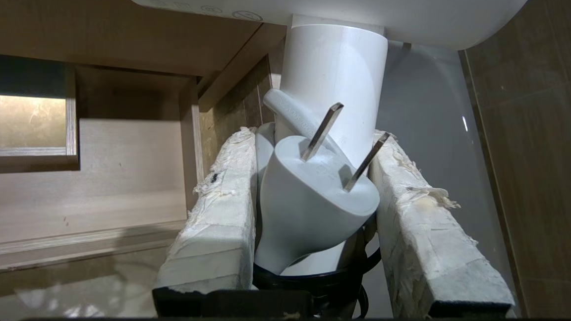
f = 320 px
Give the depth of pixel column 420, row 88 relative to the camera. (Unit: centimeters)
Pixel column 420, row 88 sits about 112.7 centimeters away.
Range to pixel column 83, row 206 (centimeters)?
73.0 centimeters.
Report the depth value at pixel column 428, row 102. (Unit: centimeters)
About 112.0 centimeters.
